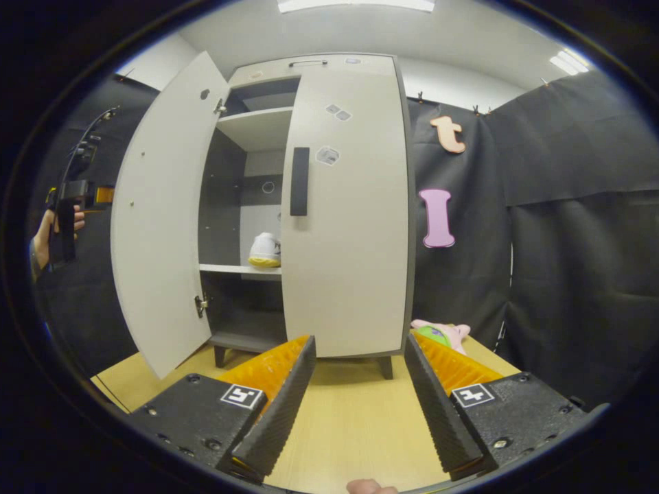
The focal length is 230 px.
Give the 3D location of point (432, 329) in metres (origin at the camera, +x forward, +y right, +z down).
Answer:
(0.590, 0.316, 0.296)

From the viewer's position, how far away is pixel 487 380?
0.063m

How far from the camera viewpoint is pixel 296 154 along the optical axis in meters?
0.373

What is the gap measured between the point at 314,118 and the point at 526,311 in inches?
48.88

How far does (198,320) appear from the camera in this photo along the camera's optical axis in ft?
1.385

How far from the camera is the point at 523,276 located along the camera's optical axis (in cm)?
75.6

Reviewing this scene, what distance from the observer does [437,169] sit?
3.001ft

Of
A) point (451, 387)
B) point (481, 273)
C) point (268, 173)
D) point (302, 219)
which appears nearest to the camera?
point (451, 387)

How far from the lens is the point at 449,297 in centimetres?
91.1

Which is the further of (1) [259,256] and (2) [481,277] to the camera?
(2) [481,277]

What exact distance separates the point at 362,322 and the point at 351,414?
237 millimetres

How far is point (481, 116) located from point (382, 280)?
137.5 centimetres

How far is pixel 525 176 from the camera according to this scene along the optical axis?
0.687 m

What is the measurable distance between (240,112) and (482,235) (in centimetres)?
119.4

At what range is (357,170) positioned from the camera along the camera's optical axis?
0.401 m

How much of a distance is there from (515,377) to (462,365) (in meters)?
0.033

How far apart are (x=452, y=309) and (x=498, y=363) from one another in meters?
0.509

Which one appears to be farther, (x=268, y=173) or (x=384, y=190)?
(x=268, y=173)

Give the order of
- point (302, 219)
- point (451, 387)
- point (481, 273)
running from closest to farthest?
point (451, 387) < point (302, 219) < point (481, 273)

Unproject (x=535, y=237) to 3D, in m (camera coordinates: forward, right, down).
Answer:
(0.677, 0.937, -0.062)

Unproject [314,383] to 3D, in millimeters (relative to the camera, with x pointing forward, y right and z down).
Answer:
(440, -48, 377)

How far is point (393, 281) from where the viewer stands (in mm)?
419

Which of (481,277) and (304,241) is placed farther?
(481,277)
